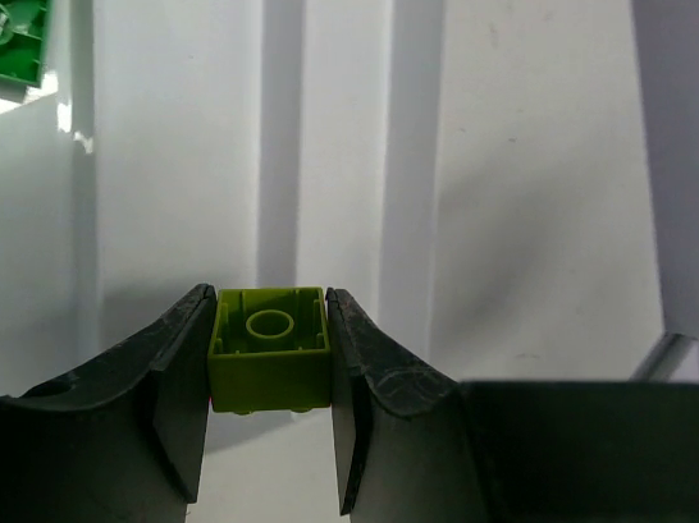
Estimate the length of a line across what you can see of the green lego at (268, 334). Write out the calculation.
Physical size ≈ 3.5 cm
Edge pixels: (267, 290), (270, 410)
Apparent size = √((270 - 267)² + (410 - 290)²) = 120 px
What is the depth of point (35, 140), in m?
0.174
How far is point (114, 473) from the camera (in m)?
0.063
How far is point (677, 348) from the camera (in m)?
0.572
